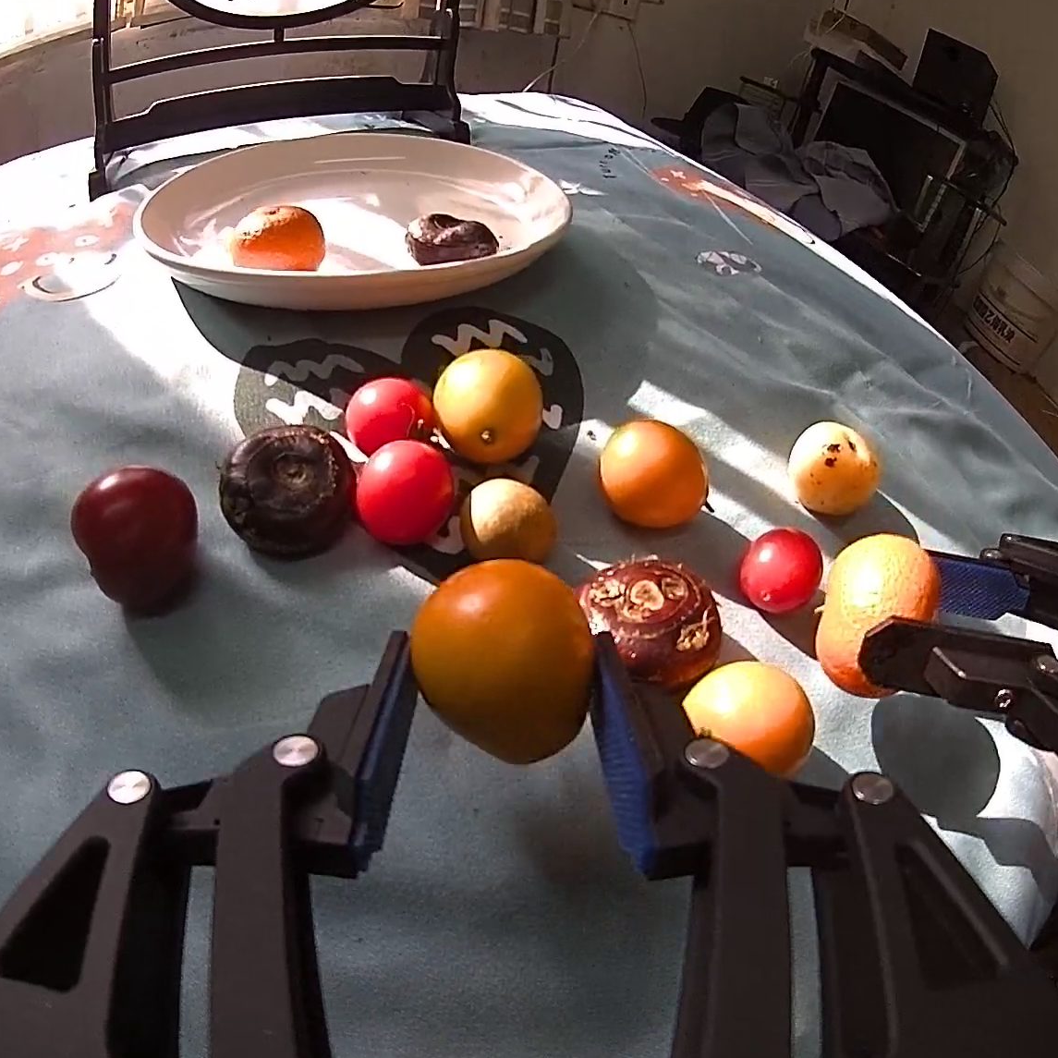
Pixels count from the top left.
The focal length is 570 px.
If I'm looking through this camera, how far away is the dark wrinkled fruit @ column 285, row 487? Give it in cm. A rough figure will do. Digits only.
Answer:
16
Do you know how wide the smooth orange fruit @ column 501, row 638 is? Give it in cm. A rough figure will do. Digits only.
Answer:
3
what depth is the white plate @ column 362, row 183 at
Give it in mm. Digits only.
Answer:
352
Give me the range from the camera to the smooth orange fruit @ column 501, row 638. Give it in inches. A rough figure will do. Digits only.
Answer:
4
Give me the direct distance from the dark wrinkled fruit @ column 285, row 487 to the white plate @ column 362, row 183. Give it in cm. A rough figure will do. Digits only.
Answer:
30
